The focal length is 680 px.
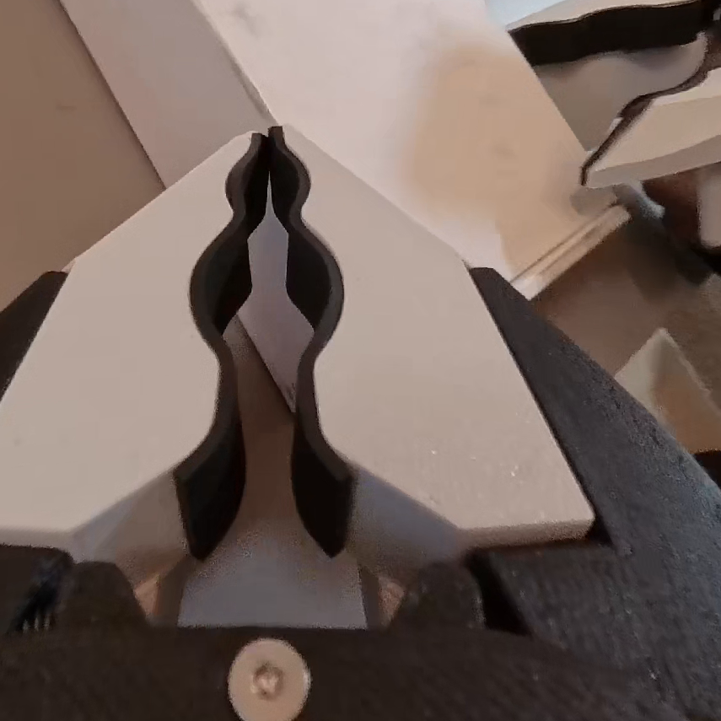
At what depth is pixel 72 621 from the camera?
0.061m

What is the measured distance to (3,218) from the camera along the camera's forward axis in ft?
0.508

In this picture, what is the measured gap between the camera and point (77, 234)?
16.5cm

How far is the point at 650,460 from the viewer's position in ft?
0.260

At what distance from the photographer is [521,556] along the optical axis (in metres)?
0.070

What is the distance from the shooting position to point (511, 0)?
0.306 metres

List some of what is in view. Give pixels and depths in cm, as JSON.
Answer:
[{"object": "closed white mailer box", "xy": [311, 16], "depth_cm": 15.5}]

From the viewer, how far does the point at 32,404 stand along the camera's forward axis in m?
0.076

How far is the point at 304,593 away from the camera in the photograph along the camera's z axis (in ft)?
0.595
